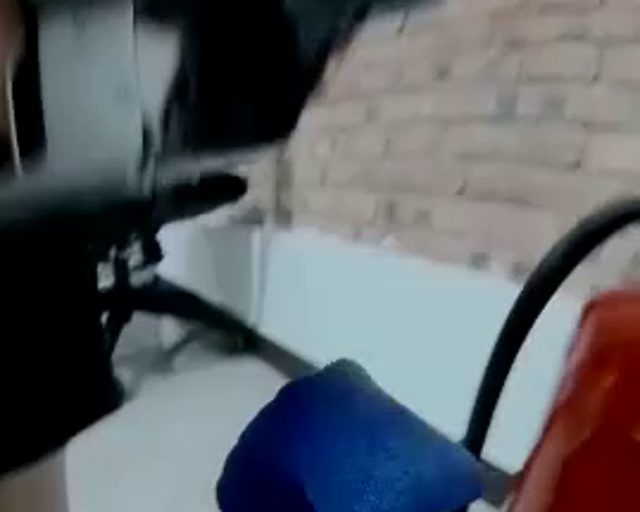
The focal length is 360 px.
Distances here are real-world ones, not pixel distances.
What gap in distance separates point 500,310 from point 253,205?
2.437 ft

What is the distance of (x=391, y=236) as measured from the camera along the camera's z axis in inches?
25.85

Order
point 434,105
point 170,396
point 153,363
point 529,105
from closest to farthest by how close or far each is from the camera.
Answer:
point 529,105 < point 434,105 < point 170,396 < point 153,363

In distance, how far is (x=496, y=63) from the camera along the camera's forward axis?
0.502 meters

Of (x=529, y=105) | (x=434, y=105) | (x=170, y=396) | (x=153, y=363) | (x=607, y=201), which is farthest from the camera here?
(x=153, y=363)

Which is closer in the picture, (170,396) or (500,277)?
(500,277)

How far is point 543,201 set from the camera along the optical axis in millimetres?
448

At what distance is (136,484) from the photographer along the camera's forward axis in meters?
0.470

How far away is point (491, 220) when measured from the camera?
0.508 m

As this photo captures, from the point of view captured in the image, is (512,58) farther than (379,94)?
No

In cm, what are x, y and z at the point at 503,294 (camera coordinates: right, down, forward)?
(26.5, 4.6, 48.2)

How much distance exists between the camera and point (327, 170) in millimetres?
797

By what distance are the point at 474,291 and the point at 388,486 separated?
0.486m

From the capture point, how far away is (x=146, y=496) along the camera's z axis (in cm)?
44.6

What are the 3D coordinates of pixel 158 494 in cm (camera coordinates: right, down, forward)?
(-26.1, 34.0, 45.5)

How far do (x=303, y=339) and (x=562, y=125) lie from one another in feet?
2.175

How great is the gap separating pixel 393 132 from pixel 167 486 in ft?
2.308

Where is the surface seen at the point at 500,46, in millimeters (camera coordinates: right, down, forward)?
(254, -331, 496)

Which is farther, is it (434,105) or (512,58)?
(434,105)

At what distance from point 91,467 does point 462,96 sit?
848 mm

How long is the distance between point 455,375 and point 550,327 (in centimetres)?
17.5

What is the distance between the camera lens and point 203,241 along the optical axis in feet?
4.016

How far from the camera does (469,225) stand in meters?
0.536
